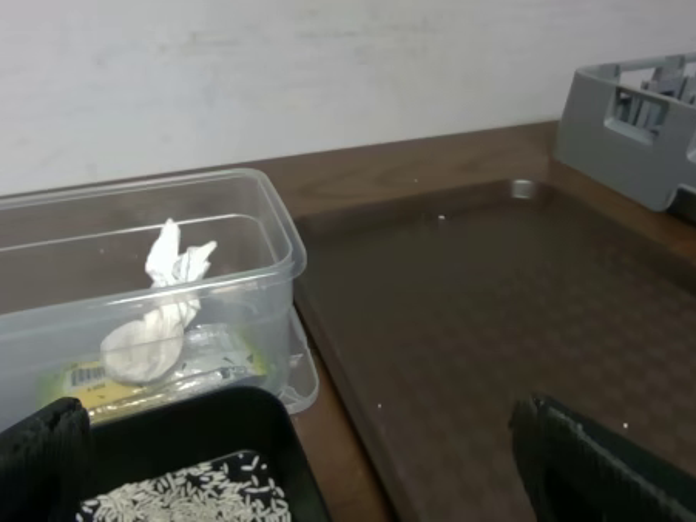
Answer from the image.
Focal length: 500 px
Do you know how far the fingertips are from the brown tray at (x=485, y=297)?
312 millimeters

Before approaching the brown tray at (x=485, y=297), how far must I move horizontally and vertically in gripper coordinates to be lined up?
139 millimeters right; 128 millimeters down

